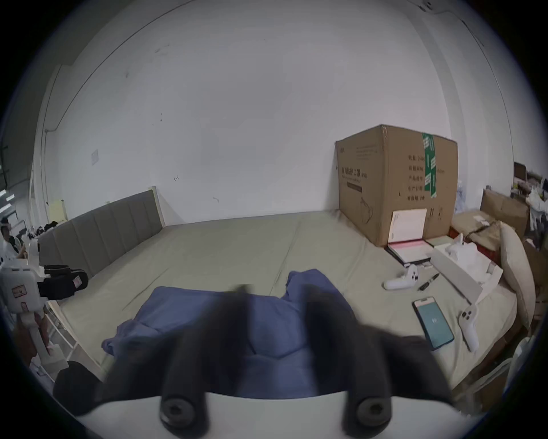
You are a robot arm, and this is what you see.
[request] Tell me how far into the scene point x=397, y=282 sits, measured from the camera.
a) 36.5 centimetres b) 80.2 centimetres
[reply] a
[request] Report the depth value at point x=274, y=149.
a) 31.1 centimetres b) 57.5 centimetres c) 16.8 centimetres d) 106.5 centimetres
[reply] d
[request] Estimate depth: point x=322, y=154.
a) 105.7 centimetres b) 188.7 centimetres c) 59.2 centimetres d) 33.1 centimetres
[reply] a
